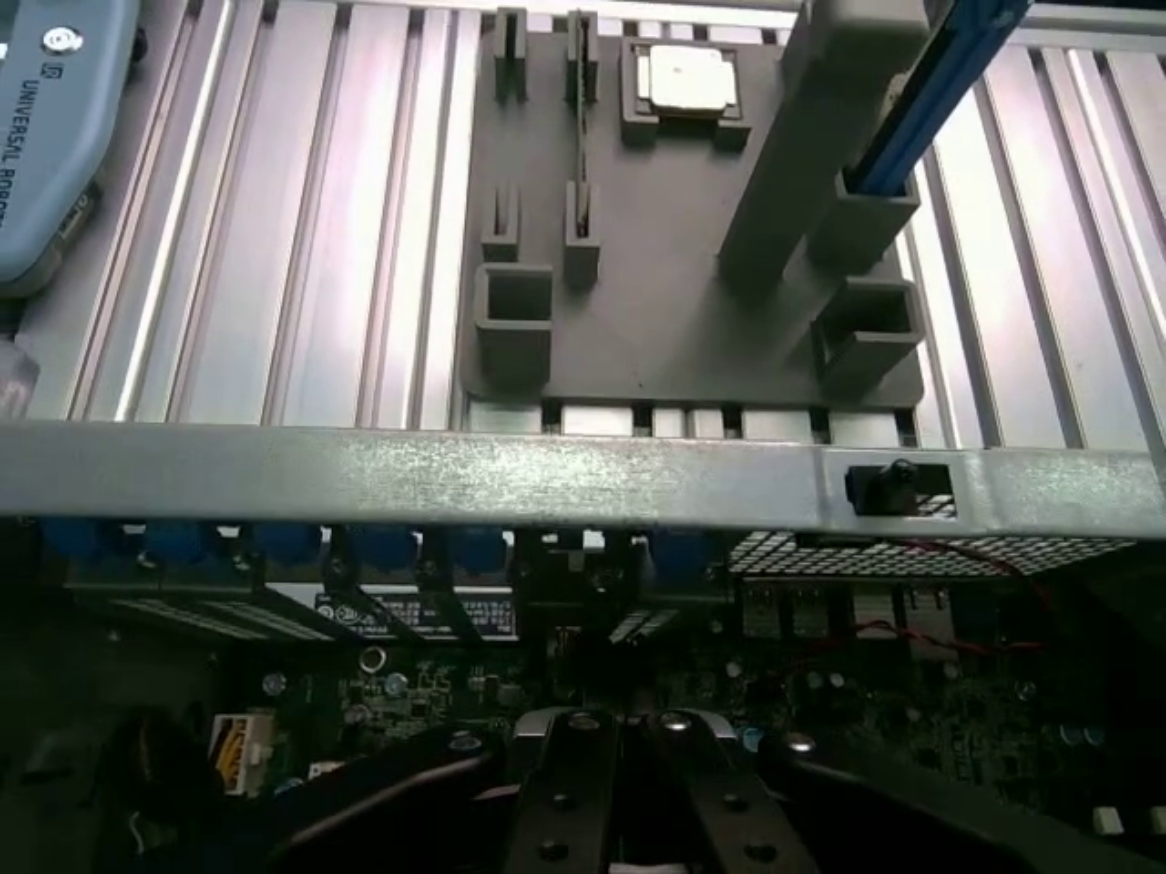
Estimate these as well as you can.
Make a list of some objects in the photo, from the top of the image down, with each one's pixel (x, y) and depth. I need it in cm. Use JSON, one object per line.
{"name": "silver cpu chip", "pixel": [675, 79], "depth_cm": 36.0}
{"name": "green circuit board", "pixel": [328, 711], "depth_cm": 24.5}
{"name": "green circuit board", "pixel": [1026, 729], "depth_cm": 25.6}

